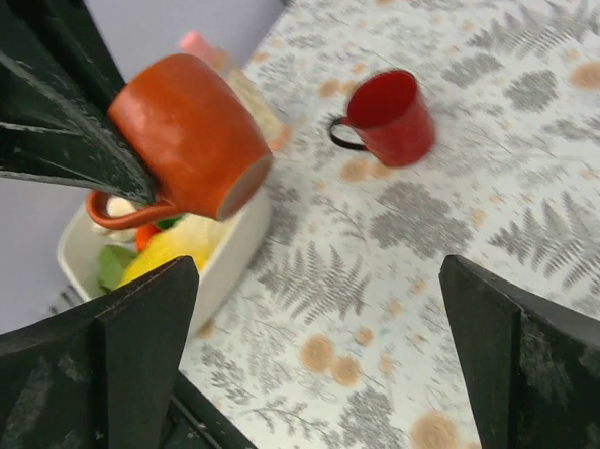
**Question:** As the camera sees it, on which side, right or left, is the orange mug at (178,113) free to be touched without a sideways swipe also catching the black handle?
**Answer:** left

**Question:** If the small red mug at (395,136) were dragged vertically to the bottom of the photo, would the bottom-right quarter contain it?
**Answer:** yes

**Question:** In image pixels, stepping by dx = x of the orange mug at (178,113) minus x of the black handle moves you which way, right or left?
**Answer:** left

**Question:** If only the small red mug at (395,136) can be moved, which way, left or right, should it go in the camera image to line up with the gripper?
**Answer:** left

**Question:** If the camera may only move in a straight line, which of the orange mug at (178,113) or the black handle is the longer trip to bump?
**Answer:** the black handle

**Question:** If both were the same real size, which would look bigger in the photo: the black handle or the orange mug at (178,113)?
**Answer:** the orange mug

